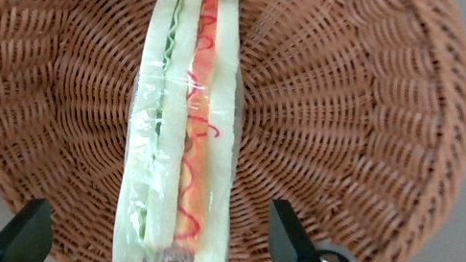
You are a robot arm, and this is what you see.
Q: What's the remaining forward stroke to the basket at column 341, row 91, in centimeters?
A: About 8 cm
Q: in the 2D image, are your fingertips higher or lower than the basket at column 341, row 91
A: Lower
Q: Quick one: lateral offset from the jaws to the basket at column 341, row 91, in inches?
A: Right 4 in
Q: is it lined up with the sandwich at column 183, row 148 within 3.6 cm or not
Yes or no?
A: Yes
